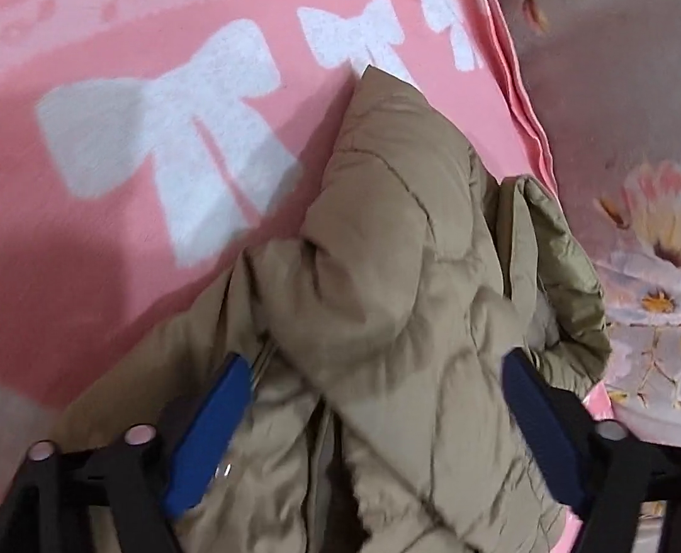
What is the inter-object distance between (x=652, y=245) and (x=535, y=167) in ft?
0.639

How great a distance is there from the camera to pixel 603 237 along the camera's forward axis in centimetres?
43.8

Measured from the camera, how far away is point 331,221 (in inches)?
5.74

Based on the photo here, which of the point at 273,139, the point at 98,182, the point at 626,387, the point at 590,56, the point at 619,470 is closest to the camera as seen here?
the point at 619,470

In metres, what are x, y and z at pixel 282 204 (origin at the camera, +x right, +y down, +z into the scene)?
(-0.027, -0.033, 0.175)

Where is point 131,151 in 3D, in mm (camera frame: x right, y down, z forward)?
(-76, -43, 120)

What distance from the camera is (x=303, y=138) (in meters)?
0.187

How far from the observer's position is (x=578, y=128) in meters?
0.361

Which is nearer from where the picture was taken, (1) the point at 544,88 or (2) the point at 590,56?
(2) the point at 590,56

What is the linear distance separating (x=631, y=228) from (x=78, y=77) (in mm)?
547

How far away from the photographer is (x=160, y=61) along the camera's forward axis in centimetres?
12.6

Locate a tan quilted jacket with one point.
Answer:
(413, 318)

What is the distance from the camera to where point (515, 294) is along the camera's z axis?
26.0cm

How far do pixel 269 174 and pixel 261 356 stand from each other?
0.084m

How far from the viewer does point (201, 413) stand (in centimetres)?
8.3

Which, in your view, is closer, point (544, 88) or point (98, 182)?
point (98, 182)

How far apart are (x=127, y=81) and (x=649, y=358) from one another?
0.838 metres

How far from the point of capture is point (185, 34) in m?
0.134
